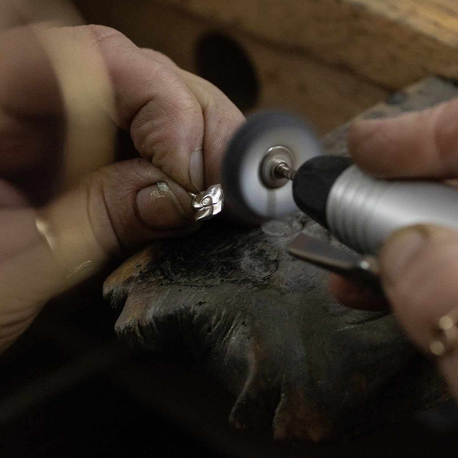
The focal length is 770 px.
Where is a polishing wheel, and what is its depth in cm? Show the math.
Pixel: (264, 164)
Edge pixels: (242, 216), (288, 115)
Span in the image = √((288 - 242)² + (216 - 115)²) = 111 px
True span ≈ 2.4 cm
Depth = focal length · true span / span in the image = 770 · 2.4 / 111 = 16.6 cm
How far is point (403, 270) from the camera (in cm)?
13.3
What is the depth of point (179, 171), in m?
0.185
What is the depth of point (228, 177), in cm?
16.3
